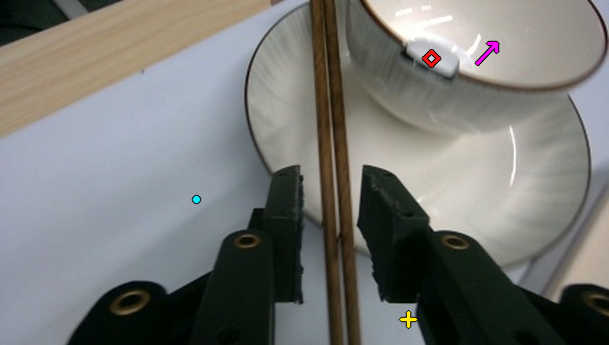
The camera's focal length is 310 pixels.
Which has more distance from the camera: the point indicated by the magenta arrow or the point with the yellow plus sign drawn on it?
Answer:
the point indicated by the magenta arrow
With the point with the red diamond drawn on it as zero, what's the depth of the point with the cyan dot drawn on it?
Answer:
about 69 millimetres
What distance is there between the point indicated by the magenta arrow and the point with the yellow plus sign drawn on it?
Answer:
about 153 millimetres
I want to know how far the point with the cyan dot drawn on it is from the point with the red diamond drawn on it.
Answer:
about 124 millimetres
